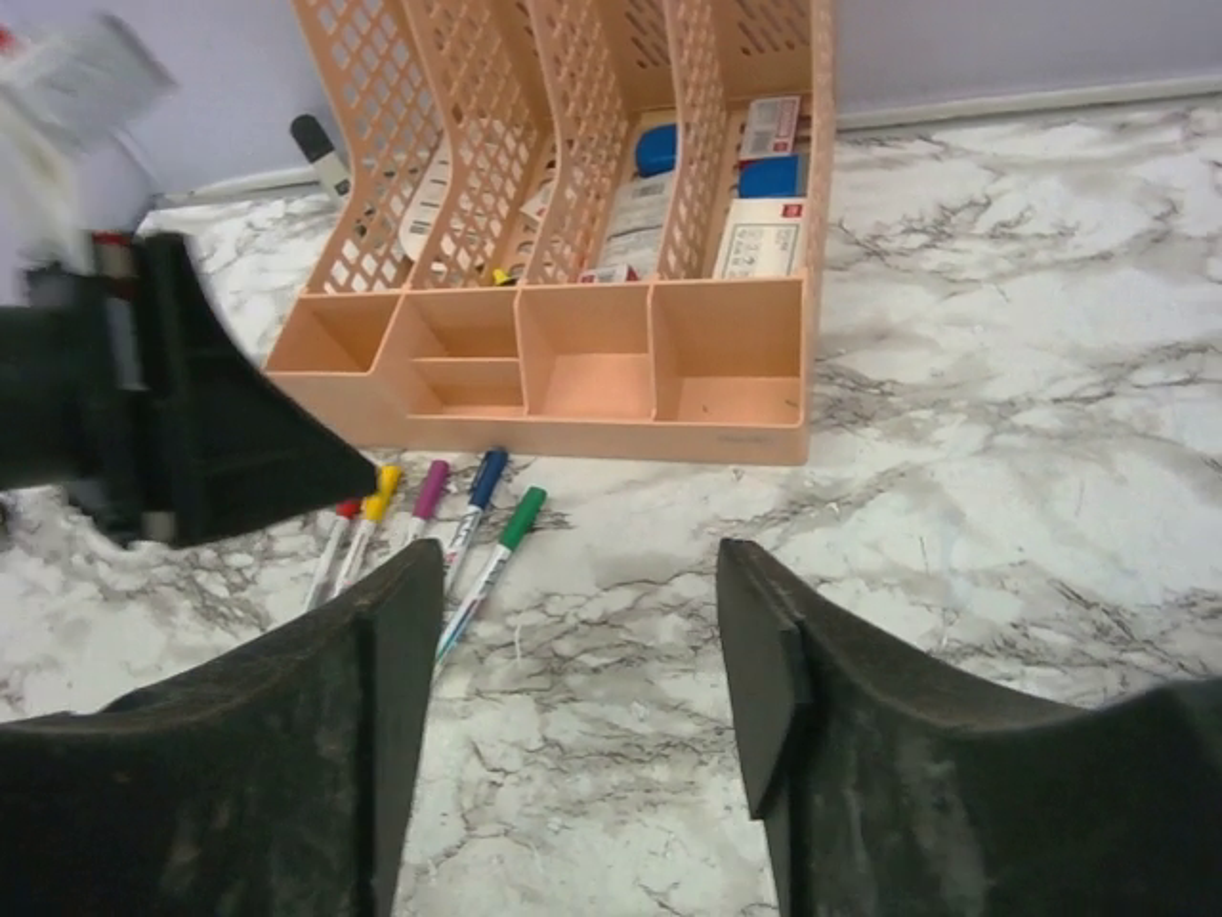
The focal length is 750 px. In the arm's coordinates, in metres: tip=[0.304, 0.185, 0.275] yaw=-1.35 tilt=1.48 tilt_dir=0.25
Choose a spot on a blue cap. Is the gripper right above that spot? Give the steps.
Blue cap: at (493, 463)
Where the gripper would land: (747, 789)
Gap right in the image: about -0.137 m
Gap up in the image: about 0.199 m
Image right, in the arm's axes = (cos(yaw), sin(yaw)) = (cos(-1.35), sin(-1.35)) = (0.219, -0.976)
Image up, in the arm's axes = (-sin(yaw), cos(yaw)) = (0.976, 0.219)
Move = gap right * image right + gap up * image up = -0.137 * (0.219, -0.976) + 0.199 * (0.976, 0.219) = (0.164, 0.177) m
New position = tip + move = (0.304, 0.185) + (0.164, 0.177) = (0.468, 0.362) m
Length of the move = sqrt(0.164^2 + 0.177^2) = 0.241 m
Lined up (within 0.02 m)? 0.241 >= 0.02, so no
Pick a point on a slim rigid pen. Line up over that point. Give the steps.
Slim rigid pen: at (531, 501)
Where the gripper would land: (747, 789)
Gap right in the image: about -0.109 m
Gap up in the image: about 0.167 m
Image right, in the arm's axes = (cos(yaw), sin(yaw)) = (cos(-1.35), sin(-1.35)) = (0.219, -0.976)
Image up, in the arm's axes = (-sin(yaw), cos(yaw)) = (0.976, 0.219)
Move = gap right * image right + gap up * image up = -0.109 * (0.219, -0.976) + 0.167 * (0.976, 0.219) = (0.139, 0.143) m
New position = tip + move = (0.304, 0.185) + (0.139, 0.143) = (0.443, 0.328) m
Length of the move = sqrt(0.139^2 + 0.143^2) = 0.199 m
Lined up already (within 0.02 m)? 0.199 >= 0.02, so no
